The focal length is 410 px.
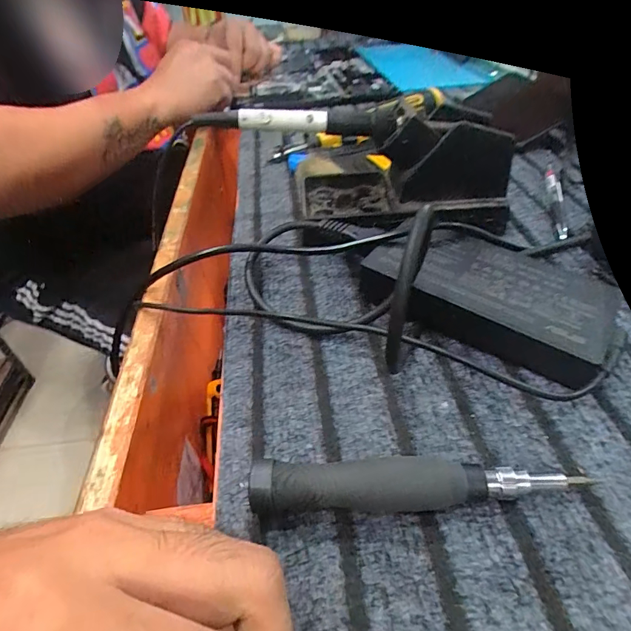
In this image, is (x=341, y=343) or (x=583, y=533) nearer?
(x=583, y=533)

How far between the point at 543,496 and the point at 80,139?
57.9 cm

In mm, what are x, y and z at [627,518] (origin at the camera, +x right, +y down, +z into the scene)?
(129, 84, 169)

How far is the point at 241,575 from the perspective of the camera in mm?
109

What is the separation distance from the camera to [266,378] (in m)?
0.231

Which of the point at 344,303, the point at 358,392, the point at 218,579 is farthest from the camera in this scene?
the point at 344,303

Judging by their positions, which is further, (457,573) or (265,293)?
(265,293)

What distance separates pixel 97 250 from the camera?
1.999 feet

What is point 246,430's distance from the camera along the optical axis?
0.679 ft

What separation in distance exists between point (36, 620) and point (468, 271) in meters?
0.239

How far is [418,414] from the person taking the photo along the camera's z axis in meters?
0.209

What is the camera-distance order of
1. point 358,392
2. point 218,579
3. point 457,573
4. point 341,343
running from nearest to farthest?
point 218,579 → point 457,573 → point 358,392 → point 341,343

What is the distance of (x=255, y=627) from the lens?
0.108m

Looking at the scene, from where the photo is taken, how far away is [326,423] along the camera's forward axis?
0.682ft

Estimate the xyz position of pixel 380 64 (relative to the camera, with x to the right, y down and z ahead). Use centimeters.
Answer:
(12.8, -49.5, 80.6)

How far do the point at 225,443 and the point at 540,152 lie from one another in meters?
0.430

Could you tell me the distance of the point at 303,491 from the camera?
165 millimetres

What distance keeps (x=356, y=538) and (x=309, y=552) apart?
0.065 feet

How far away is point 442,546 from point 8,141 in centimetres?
58.0

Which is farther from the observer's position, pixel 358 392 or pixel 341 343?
pixel 341 343

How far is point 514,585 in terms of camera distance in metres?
0.153

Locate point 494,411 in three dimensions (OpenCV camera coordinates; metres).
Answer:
(0.092, 0.049, 0.209)

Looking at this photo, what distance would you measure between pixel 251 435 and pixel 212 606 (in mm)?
98
